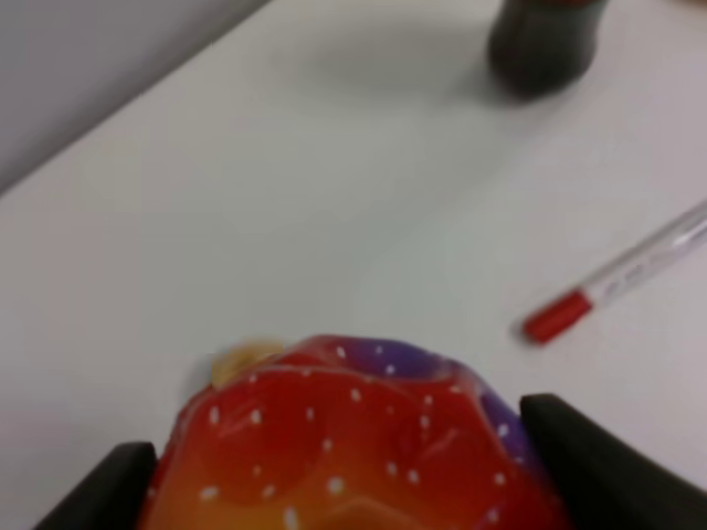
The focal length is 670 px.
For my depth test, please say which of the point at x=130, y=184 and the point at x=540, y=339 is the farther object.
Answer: the point at x=130, y=184
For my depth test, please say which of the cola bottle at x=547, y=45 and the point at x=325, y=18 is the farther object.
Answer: the point at x=325, y=18
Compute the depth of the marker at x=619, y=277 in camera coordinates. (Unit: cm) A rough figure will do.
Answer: 37 cm
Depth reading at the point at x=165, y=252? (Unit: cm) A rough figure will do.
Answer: 41 cm
